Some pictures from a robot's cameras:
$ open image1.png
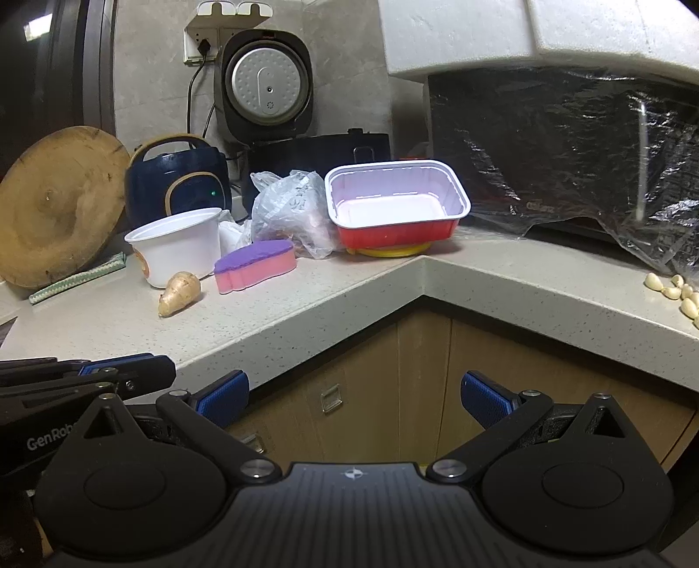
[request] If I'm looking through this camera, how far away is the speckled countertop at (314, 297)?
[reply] That's 328mm.
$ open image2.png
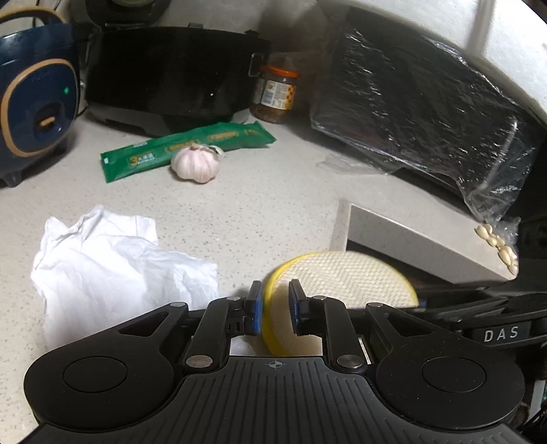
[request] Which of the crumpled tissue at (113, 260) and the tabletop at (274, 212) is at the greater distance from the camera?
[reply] The tabletop is farther.
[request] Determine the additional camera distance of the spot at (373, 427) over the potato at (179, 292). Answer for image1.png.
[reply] It's 151mm deeper.
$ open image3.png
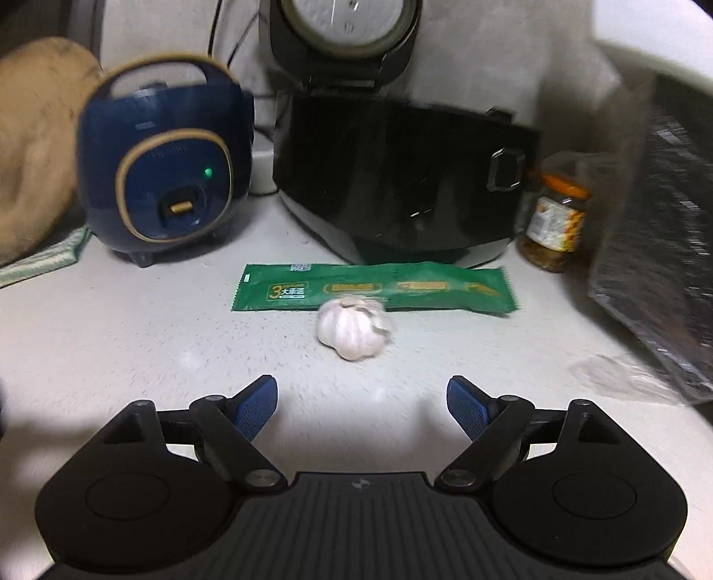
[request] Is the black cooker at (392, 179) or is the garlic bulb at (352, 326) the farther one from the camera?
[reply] The farther one is the black cooker.
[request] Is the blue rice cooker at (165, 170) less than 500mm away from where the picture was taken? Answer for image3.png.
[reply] yep
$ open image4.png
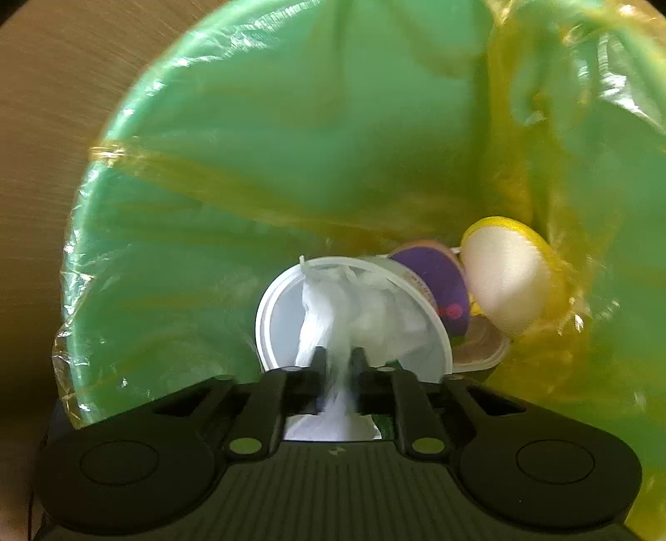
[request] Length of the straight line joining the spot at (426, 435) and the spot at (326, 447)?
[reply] Around 21mm, point to point.
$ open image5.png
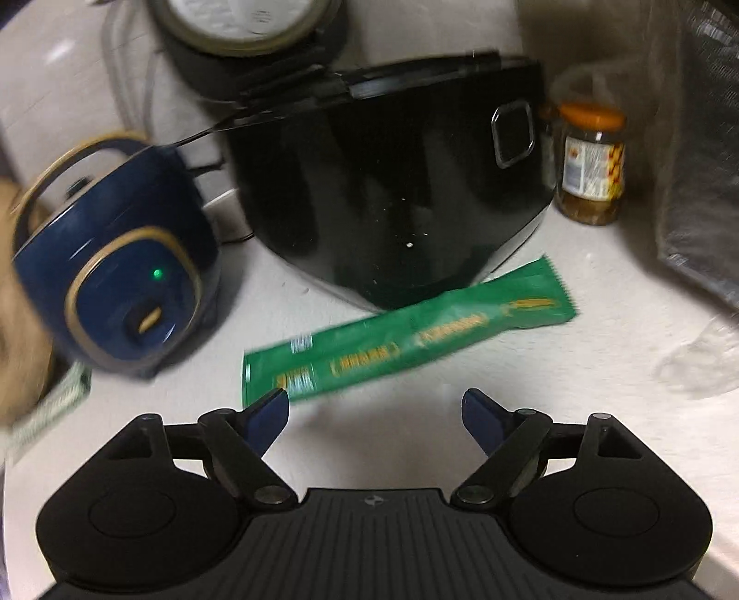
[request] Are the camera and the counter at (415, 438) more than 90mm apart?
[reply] yep
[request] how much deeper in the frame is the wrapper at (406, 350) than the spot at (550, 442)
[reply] 134mm, approximately.
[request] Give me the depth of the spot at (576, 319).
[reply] Approximately 221mm.
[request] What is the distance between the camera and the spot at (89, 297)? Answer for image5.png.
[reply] I'd estimate 192mm.
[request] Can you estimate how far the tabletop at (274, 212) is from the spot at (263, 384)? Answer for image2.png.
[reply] Best guess: 214mm.
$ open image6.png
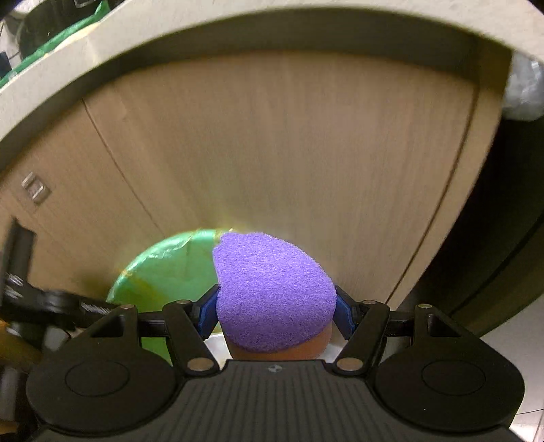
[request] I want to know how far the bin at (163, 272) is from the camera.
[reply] It's about 419mm away.
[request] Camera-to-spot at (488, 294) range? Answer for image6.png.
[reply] 205mm, roughly.
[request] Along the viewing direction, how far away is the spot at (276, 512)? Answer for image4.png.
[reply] Roughly 39mm.
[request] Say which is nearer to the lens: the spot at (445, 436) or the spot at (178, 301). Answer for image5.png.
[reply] The spot at (445, 436) is in front.
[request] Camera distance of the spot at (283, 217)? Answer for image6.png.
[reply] It's 321mm away.
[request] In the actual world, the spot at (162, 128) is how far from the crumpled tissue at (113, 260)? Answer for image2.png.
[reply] Around 225mm, point to point.
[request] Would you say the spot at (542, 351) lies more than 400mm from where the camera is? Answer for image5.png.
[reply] nope
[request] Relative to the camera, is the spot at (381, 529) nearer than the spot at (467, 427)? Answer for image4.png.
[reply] yep
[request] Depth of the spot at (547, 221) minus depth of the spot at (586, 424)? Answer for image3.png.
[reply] Looks like 273mm.
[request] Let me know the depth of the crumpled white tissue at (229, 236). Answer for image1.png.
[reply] Looks like 506mm.
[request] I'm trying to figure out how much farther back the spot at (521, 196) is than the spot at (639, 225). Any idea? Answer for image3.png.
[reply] It's 96mm deeper.
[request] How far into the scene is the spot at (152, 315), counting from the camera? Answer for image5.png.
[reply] Approximately 237mm.
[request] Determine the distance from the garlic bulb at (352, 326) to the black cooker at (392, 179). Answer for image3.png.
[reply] ~128mm
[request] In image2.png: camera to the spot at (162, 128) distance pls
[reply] It's about 317mm away.
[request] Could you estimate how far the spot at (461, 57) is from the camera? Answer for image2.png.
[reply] Close to 248mm.
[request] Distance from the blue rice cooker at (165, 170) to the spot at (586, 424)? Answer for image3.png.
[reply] approx 327mm
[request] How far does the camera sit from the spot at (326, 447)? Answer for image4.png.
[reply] Roughly 56mm.
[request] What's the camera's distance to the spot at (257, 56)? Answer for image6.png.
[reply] Somewhere near 155mm.
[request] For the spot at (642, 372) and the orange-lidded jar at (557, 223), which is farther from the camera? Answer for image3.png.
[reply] Farther: the orange-lidded jar at (557, 223)
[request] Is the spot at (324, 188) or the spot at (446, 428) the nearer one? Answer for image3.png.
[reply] The spot at (446, 428), I think.
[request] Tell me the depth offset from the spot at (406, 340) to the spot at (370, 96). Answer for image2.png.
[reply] About 303mm.
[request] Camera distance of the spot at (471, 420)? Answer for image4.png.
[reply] About 60mm from the camera.
